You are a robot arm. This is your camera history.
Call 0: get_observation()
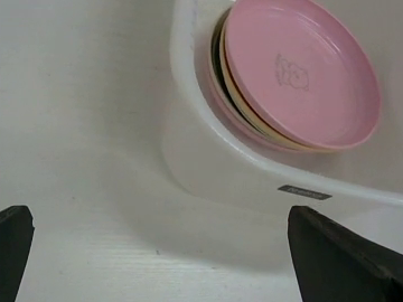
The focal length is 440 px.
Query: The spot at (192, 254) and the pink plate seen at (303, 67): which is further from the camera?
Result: The pink plate seen at (303, 67).
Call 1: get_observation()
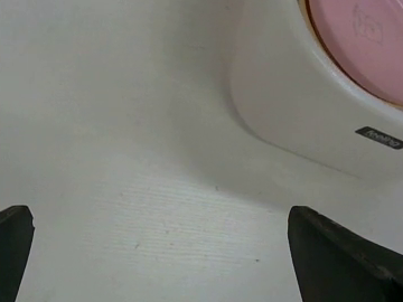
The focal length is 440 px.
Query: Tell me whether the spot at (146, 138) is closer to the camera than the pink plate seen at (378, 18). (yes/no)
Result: Yes.
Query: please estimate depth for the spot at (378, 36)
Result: 47.2 cm.
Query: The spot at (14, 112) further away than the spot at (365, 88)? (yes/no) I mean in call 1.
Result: No.
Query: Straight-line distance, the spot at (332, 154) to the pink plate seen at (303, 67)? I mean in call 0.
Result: 10.7 cm.
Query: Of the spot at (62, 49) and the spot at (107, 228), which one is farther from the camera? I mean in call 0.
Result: The spot at (62, 49).
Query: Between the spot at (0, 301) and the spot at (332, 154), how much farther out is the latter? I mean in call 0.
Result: 40.0 cm.
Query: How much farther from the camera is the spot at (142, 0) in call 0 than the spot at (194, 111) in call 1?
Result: 11.1 cm.
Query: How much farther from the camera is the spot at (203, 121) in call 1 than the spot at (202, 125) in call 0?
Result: 10.4 cm.
